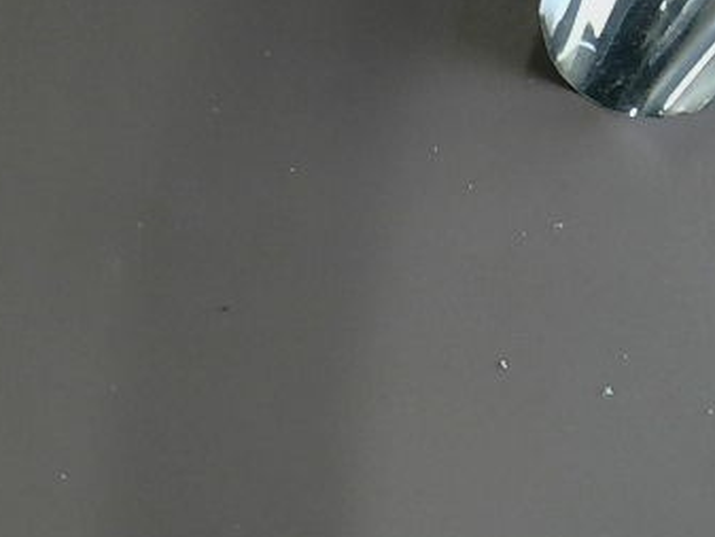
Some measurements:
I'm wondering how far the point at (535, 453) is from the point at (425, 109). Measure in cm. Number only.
13.4

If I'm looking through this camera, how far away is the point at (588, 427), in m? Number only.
0.361

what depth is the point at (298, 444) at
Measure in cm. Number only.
37.2

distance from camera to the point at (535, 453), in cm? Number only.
36.3

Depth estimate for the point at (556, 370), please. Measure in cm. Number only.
36.1

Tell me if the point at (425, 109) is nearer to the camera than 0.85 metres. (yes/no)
yes

